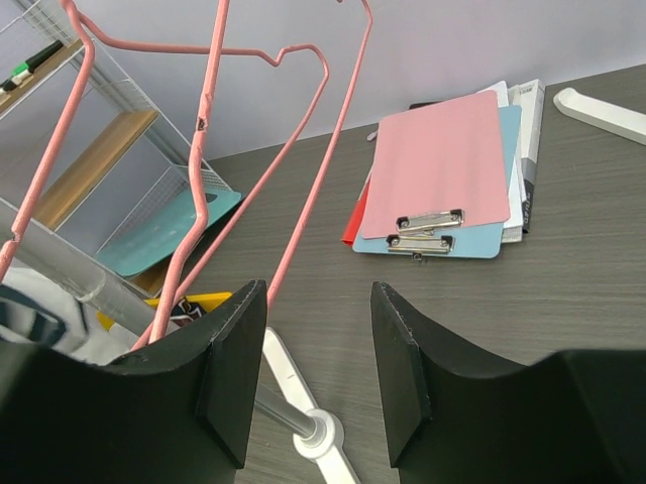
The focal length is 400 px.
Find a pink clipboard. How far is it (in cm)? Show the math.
Location: (438, 155)
Edges: (372, 171), (503, 155)
Span in pixels = √((503 - 372)² + (171 - 155)²) = 132 px
True span ≈ 21.6 cm
Distance = focal length · true span / span in pixels = 400 · 21.6 / 132 = 65.5 cm
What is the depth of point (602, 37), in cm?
61.3
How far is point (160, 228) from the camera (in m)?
0.90
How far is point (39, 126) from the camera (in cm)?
79.6
